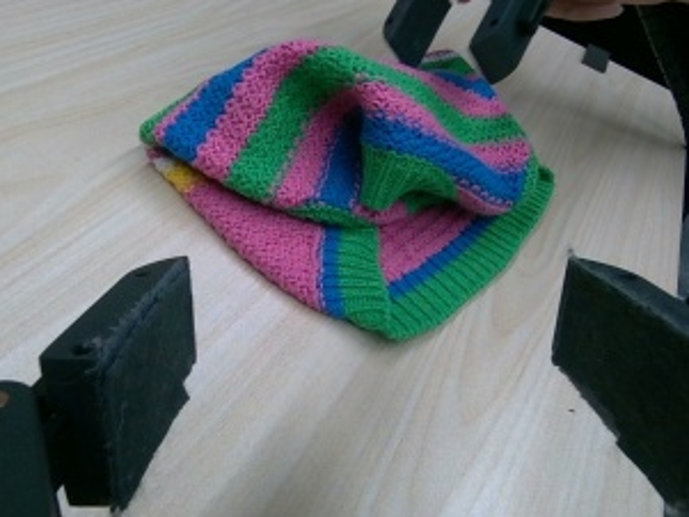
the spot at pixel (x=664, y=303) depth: 6.4 cm
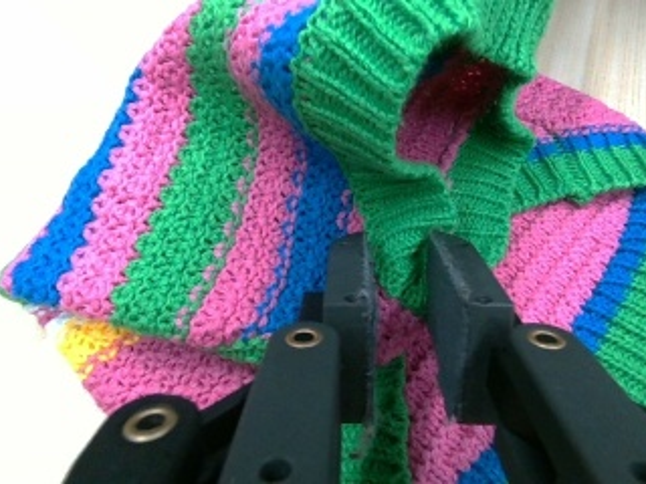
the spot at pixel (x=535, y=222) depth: 11.4 cm
